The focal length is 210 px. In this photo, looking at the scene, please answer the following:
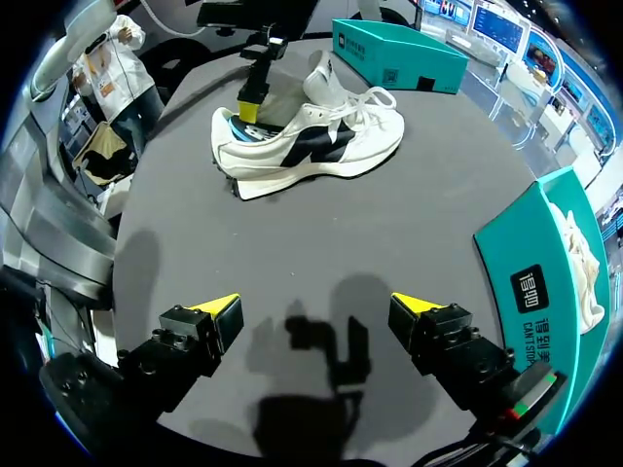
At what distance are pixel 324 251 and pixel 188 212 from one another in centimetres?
22.0

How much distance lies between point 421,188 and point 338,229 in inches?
5.81

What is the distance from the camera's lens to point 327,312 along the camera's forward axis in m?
0.215

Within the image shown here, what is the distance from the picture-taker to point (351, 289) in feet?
0.740

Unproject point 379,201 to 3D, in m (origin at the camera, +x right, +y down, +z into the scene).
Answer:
(0.087, -0.030, 0.274)

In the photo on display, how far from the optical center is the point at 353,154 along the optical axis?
26.5 cm

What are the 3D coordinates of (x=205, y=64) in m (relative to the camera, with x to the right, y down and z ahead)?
(-0.518, -0.749, 0.649)

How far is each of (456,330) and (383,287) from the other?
16.6cm

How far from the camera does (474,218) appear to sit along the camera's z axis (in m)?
0.254

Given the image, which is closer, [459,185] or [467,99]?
[459,185]

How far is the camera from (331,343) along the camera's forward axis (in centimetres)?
19.9

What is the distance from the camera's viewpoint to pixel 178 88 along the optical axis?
1.793ft

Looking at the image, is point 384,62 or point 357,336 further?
point 384,62

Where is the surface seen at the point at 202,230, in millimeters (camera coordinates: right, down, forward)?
(-163, 9, 267)

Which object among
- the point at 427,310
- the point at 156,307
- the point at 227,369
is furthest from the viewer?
the point at 156,307

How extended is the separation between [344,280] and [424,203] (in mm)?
162

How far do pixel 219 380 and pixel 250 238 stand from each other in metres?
0.193

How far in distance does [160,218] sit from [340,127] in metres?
0.320

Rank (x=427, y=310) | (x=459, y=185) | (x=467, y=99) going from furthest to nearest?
1. (x=467, y=99)
2. (x=459, y=185)
3. (x=427, y=310)

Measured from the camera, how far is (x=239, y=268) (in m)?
0.241

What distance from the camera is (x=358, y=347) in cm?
19.5

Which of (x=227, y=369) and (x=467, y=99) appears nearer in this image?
(x=227, y=369)

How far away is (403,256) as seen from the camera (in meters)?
0.239
